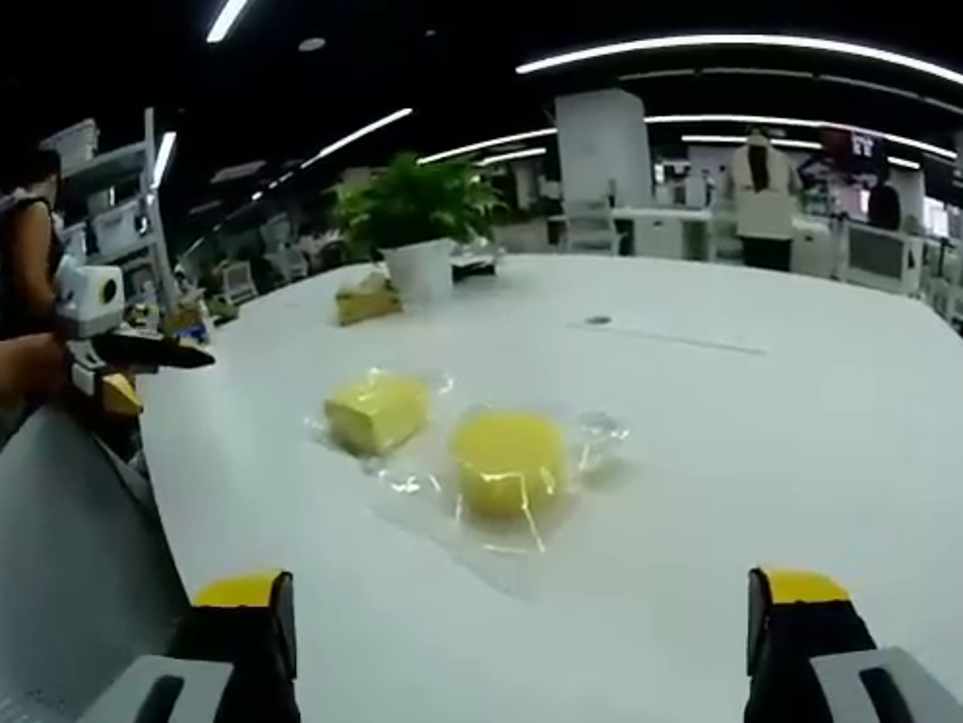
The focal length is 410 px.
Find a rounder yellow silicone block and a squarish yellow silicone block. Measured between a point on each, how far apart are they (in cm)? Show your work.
Rounder yellow silicone block: at (508, 456), depth: about 26.1 cm
Squarish yellow silicone block: at (380, 411), depth: about 33.6 cm
Gap across the image: about 11.4 cm
Depth gap = 33.6 - 26.1 = 7.5 cm
Straight-line distance = sqrt(gap across the image^2 + depth gap^2) = sqrt(11.4^2 + 7.5^2) = 13.6 cm
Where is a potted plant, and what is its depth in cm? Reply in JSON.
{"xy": [413, 210], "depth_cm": 73.9}
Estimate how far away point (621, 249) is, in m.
3.17
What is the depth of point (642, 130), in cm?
474.1
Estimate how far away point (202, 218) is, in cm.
421.7
